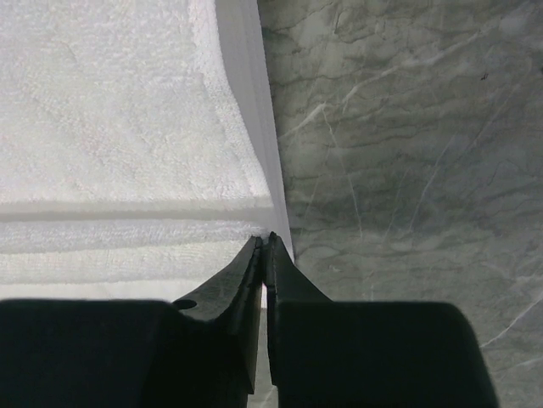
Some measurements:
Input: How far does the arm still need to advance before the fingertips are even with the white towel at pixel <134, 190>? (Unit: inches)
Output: 1.2 in.
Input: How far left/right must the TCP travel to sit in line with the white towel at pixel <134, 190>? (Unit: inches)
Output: Left 2.7 in.
